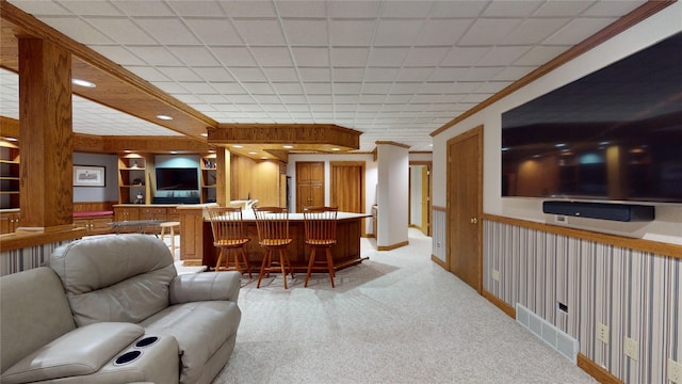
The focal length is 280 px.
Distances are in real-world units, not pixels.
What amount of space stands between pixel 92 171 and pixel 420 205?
890cm

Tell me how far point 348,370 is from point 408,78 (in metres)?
2.56

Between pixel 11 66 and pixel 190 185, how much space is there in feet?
17.3

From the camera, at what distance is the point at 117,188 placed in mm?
7090

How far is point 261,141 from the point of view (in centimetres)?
469

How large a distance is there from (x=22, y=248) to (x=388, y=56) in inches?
109

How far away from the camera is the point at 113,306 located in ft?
5.93

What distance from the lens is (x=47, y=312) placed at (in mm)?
1484

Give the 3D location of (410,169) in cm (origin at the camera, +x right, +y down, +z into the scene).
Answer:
(237, -78, 966)

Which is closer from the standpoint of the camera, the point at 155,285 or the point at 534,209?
the point at 155,285

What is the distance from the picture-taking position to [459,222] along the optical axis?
4.21 metres

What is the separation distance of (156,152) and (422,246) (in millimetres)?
6651

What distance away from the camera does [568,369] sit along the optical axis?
2.09 m

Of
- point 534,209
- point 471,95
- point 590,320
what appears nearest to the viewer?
point 590,320

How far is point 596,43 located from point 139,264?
3.64 metres

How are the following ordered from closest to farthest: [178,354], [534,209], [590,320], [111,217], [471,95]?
1. [178,354]
2. [590,320]
3. [534,209]
4. [471,95]
5. [111,217]

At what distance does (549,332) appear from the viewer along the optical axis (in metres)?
2.41

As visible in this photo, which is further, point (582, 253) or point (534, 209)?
point (534, 209)

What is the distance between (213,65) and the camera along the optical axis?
8.15 ft

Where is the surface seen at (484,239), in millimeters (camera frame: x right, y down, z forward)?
(1772, 586, 3520)

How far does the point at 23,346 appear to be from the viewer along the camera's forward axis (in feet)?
4.32

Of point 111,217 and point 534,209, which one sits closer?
point 534,209

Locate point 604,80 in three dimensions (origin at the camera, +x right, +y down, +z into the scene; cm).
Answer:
(166, -70, 179)
